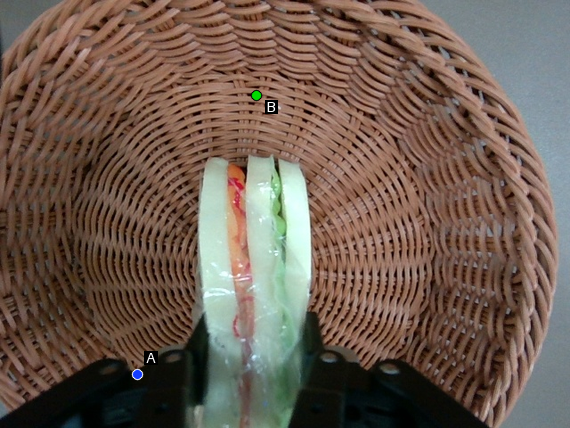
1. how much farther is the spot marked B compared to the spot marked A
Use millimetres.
73
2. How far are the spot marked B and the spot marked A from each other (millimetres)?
143
